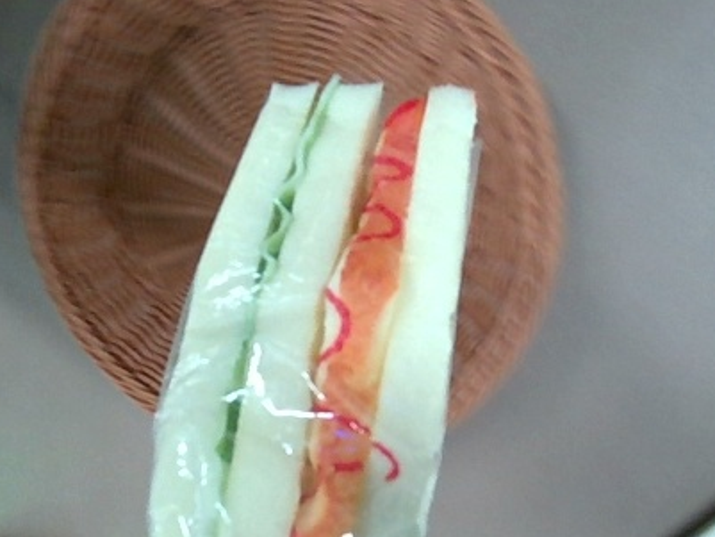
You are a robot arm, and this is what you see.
empty basket pixel ... (123, 152)
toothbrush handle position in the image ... no toothbrush handle in this image
the point at (683, 264) z distance from camera ... 376 millimeters
Euclidean distance the point at (387, 446) to the point at (475, 496) ... 356 millimeters
